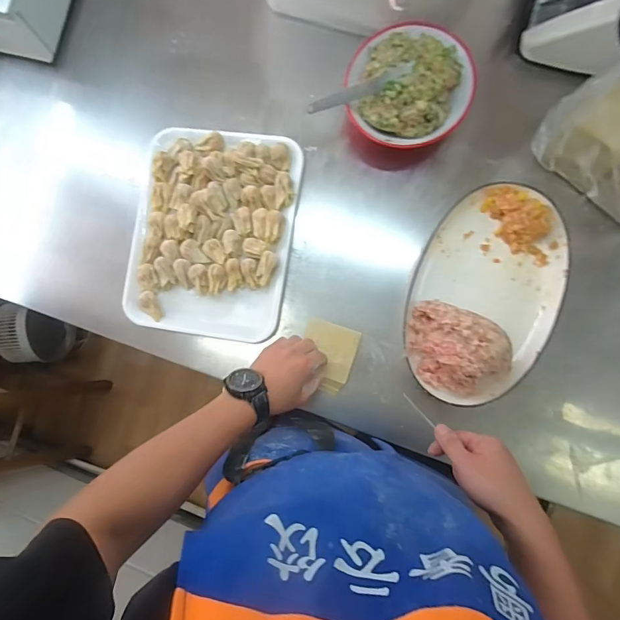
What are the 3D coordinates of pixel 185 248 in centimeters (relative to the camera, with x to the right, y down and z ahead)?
(-20.0, -9.4, 63.1)

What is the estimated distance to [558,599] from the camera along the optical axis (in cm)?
34.9

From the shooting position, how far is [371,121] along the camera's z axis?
61.3 centimetres

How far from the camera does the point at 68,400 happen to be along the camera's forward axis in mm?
1388

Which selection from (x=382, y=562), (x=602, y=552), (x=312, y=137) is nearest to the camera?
(x=382, y=562)

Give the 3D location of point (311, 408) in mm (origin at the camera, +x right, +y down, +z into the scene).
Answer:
(-1, 156, 620)

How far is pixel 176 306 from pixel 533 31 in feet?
2.119

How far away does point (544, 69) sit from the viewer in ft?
2.211

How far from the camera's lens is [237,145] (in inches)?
25.95

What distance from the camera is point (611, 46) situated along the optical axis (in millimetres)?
583

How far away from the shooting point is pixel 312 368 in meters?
0.542

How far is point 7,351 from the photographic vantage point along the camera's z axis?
1.141 metres

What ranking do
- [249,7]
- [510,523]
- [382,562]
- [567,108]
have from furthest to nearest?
[249,7] > [567,108] > [510,523] > [382,562]

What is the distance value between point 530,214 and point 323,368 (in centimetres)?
34.6

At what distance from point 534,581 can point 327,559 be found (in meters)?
0.225

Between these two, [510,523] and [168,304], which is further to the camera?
[168,304]

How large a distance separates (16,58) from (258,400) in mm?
756

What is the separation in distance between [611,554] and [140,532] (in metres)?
1.749

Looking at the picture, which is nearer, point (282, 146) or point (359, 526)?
point (359, 526)

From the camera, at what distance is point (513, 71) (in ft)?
2.348

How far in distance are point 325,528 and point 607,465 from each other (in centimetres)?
52.1

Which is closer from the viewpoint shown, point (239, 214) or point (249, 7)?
point (239, 214)

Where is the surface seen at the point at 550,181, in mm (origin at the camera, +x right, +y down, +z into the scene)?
(349, -184, 667)
